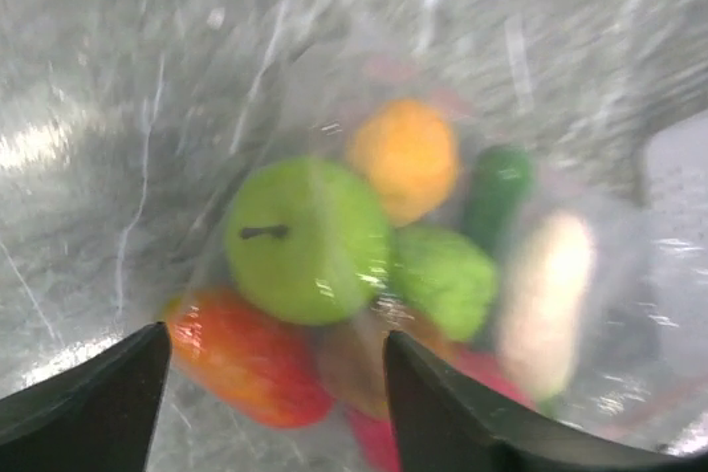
If y increases upward from the bottom of the image, is the y of the orange at (405,151) minus the y of the green apple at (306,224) positive or negative?
[A] positive
[B] negative
-> A
In pixel coordinates with the origin at the top-left and y increasing downward, which has the larger y value: the orange at (405,151) or the green apple?
[A] the green apple
[B] the orange
-> A
